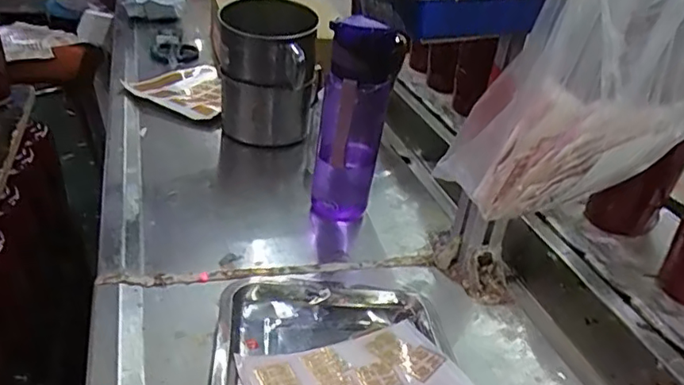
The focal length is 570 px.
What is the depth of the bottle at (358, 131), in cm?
62.8
